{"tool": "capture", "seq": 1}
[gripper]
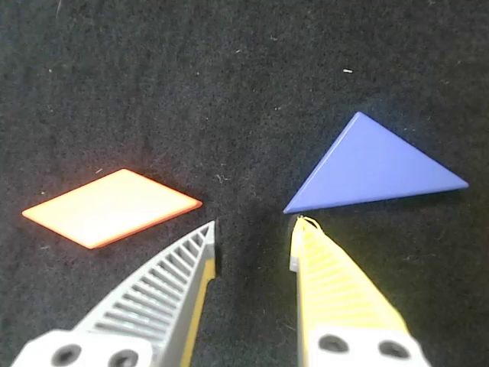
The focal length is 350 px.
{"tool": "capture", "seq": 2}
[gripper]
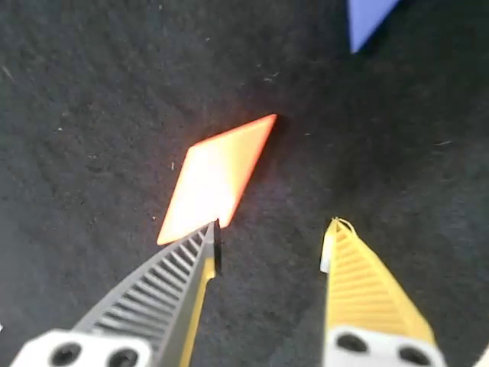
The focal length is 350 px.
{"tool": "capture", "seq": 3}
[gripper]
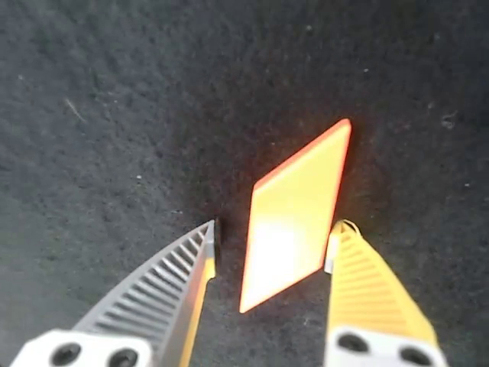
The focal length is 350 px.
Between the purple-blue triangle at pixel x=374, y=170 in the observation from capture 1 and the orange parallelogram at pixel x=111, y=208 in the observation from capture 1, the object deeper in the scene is the orange parallelogram.
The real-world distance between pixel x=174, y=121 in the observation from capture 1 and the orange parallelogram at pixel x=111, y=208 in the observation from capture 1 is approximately 47 mm.
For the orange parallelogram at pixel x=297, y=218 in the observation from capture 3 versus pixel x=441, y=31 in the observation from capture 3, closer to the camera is pixel x=441, y=31 in the observation from capture 3.
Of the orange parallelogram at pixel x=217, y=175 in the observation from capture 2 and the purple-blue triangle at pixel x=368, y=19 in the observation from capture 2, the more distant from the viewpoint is the orange parallelogram.
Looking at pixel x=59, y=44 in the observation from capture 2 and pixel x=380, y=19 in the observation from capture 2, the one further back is pixel x=59, y=44 in the observation from capture 2.
